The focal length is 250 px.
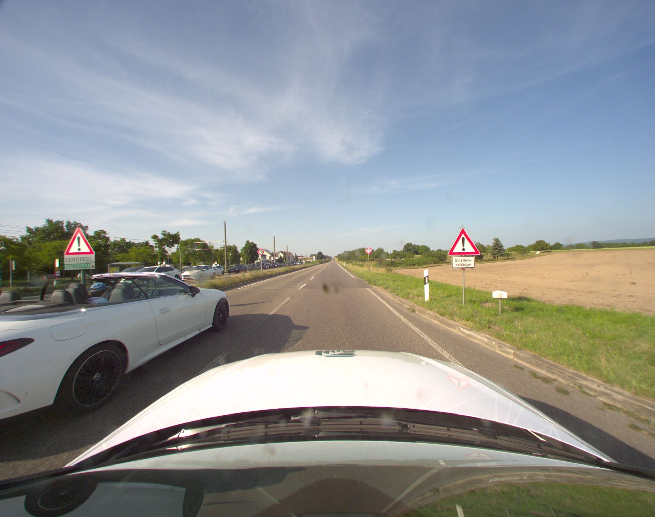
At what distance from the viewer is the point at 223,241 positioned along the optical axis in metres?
57.0

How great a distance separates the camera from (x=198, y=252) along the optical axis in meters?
67.5

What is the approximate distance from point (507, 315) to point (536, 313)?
2.87ft

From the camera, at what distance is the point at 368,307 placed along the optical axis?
7938 mm

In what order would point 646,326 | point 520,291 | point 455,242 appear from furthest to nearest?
point 520,291, point 455,242, point 646,326

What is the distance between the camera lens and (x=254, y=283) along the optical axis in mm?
17454

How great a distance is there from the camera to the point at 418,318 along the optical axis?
6.33 m

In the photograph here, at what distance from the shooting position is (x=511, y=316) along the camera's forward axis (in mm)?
5254

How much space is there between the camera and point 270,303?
8990mm

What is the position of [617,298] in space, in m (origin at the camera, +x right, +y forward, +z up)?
(11.41, 9.79, -1.62)

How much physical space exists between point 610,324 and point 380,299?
5939 mm

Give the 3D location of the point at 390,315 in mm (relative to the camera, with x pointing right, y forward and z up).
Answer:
(1605, 6792, -1596)

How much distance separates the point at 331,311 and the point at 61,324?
18.7ft

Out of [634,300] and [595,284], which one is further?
[595,284]

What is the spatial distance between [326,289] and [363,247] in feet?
35.4

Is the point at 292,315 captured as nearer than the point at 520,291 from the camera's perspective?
Yes

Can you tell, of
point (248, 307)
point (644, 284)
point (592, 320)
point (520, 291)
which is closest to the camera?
point (592, 320)

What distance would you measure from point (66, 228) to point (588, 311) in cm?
10374

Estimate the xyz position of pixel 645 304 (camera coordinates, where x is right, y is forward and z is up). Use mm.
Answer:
(10937, 8544, -1645)

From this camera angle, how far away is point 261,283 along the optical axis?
17044 mm

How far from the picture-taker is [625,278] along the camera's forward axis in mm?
18936

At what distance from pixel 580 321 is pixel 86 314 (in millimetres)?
8071
